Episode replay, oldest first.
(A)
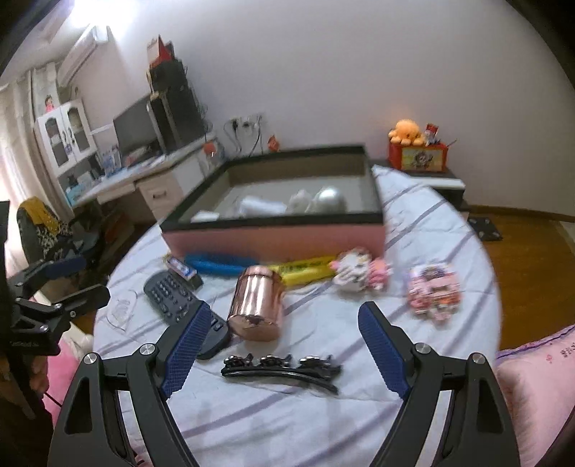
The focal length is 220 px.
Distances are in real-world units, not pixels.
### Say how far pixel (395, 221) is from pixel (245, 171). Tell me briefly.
Straight line: 30.4 centimeters.

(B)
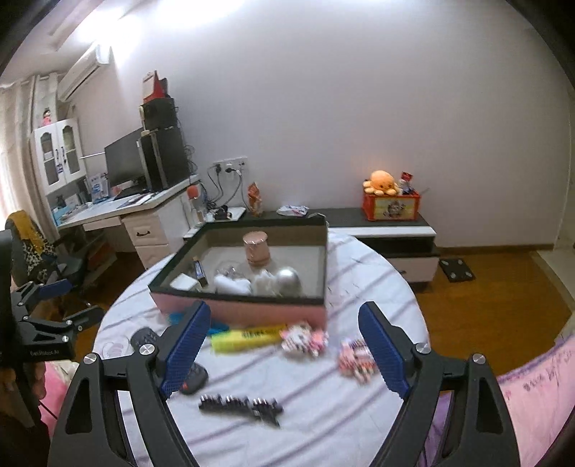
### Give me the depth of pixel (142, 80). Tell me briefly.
Roughly 106.6 centimeters.

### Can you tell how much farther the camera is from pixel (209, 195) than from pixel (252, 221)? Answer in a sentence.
It's 101.7 centimeters farther away.

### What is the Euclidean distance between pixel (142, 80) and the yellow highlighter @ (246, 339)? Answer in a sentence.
It comes to 188.7 centimeters.

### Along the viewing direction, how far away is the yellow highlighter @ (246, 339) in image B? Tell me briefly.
Approximately 26.3 centimeters.

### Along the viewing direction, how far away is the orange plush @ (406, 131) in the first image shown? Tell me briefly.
About 89.1 centimeters from the camera.

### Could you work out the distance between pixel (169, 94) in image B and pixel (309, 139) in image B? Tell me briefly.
approx 104.9 centimeters

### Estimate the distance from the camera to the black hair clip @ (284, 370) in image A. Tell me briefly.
14.2 centimeters.

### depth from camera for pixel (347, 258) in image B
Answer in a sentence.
I'd estimate 40.3 centimeters.

